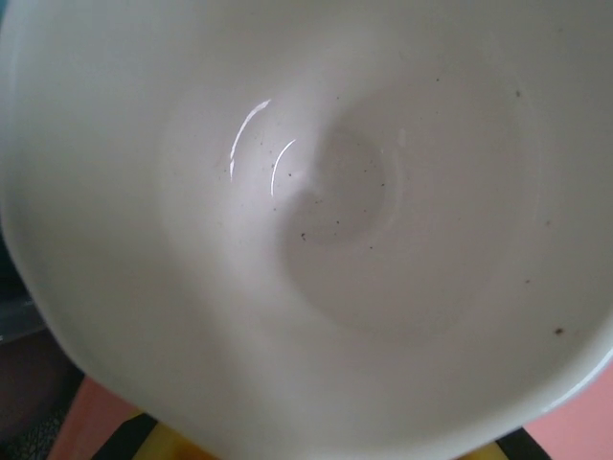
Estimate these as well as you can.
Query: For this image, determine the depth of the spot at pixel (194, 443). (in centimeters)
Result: The depth is 5.7 centimeters.
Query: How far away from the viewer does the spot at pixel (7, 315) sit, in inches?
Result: The camera is 5.3 inches from the spot at pixel (7, 315).
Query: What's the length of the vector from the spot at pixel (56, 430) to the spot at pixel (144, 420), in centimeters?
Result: About 18.2 centimeters, straight-line.
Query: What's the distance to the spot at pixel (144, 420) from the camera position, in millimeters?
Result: About 61 millimeters.
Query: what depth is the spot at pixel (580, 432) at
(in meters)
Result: 0.175 meters.
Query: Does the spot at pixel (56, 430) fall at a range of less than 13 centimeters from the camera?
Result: No
